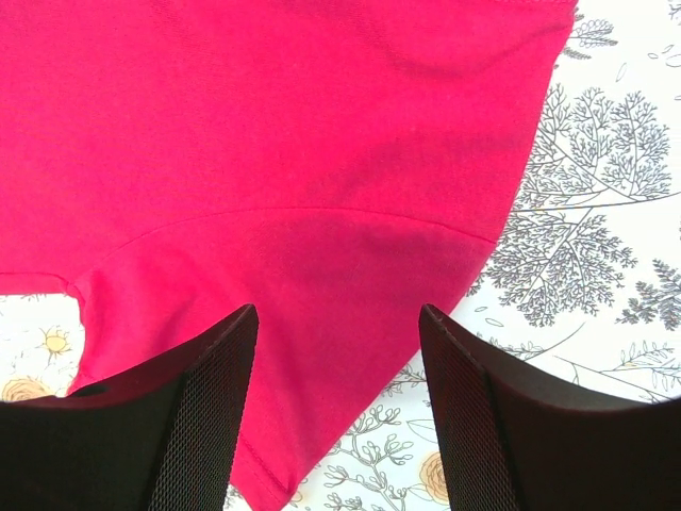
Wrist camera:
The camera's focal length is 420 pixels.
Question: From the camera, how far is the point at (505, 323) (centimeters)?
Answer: About 20.1 centimetres from the camera.

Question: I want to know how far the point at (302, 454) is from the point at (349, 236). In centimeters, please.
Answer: Straight line: 12.9 centimetres.

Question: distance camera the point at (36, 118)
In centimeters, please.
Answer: Depth: 19.6 centimetres.

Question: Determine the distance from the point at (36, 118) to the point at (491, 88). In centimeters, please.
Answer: About 20.7 centimetres, straight-line.

